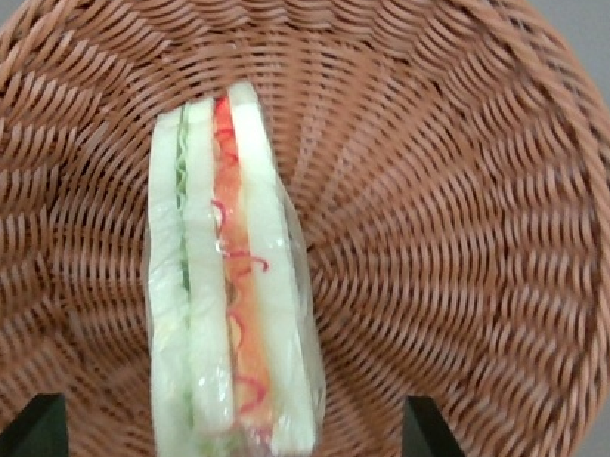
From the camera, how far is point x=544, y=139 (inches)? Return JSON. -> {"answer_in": 9.3}
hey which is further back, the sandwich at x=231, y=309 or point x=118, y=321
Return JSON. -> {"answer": "point x=118, y=321"}
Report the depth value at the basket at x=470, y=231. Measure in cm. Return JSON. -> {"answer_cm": 27.4}
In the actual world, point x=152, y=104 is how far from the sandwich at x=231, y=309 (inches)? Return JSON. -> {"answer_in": 5.0}
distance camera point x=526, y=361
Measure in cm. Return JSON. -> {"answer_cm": 26.5}
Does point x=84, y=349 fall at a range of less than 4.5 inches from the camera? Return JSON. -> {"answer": false}
